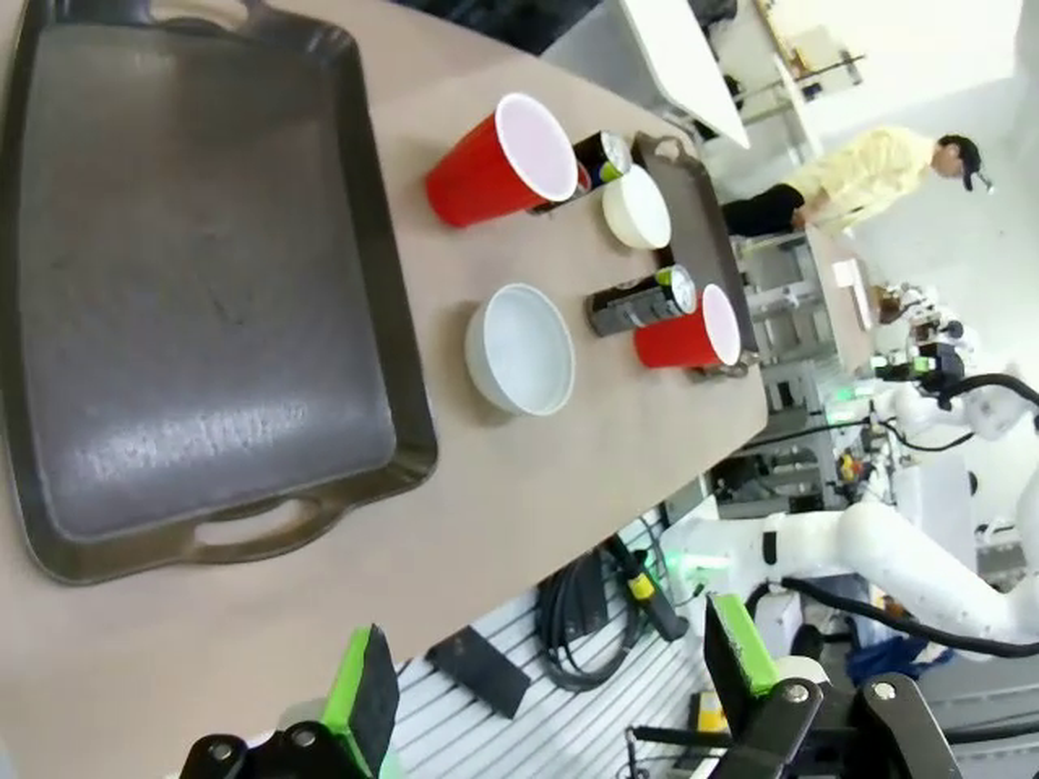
Q1. How wide should I open the fingers to get around the can near 661,296?
A. 0.455 meters
B. 0.046 meters
C. 0.212 meters
D. 0.098 meters
A1. B. 0.046 meters

Q2. Which has the lower depth value, the red cup near 513,163 or the can near 661,296?
A. the can
B. the red cup
A2. B. the red cup

Q3. Tell me how far into the scene the bowl near 521,361 sits, measured from the camera.
A. 0.181 meters
B. 0.525 meters
C. 0.308 meters
D. 0.895 meters
A3. B. 0.525 meters

